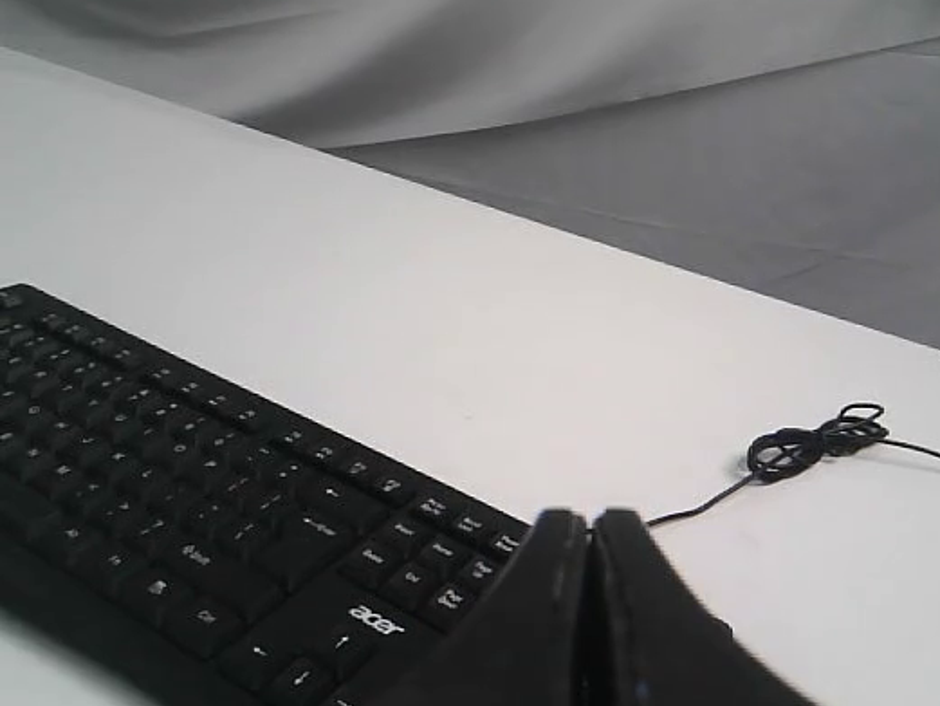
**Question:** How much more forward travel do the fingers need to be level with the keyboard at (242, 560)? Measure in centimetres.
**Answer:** 19.7

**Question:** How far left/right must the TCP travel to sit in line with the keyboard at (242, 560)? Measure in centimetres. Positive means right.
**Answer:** -12.7

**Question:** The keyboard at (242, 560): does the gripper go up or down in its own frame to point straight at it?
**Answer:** down

